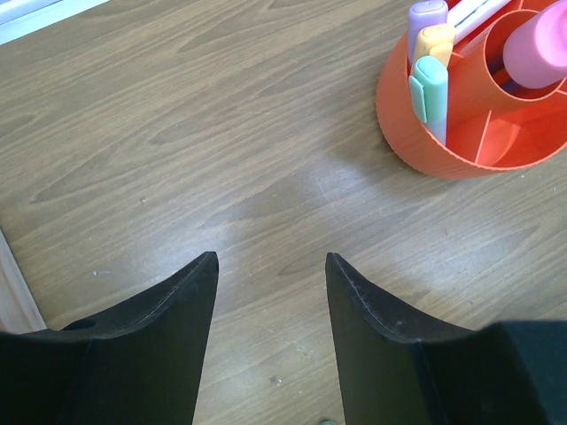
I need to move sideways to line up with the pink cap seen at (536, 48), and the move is 15 centimetres right.
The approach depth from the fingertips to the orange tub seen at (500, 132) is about 19 centimetres.
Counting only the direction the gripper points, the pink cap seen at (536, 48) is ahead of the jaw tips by 13 centimetres.
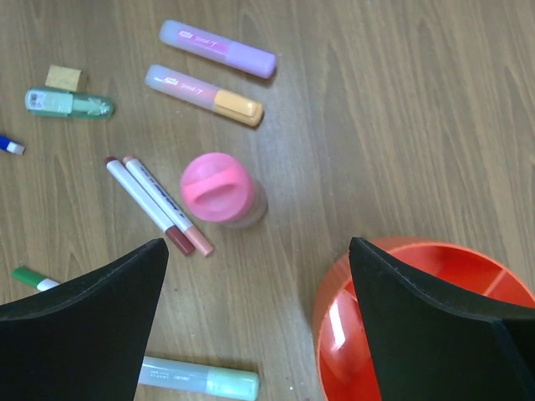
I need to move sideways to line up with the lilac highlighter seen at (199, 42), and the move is 6 centimetres left.
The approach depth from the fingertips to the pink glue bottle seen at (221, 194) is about 4 centimetres.
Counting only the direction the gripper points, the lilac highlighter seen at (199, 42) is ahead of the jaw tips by 24 centimetres.
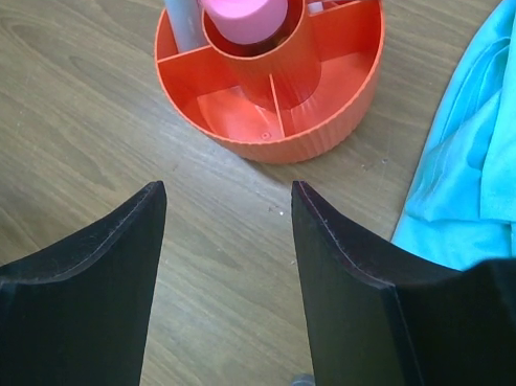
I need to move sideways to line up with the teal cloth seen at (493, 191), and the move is 17 centimetres right.
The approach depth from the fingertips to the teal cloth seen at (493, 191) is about 6 centimetres.
